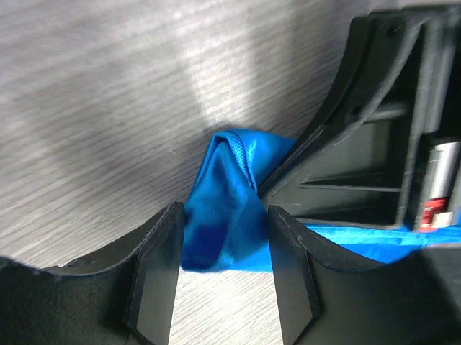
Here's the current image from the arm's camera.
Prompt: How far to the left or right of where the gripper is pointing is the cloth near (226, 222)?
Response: 0.1 cm right

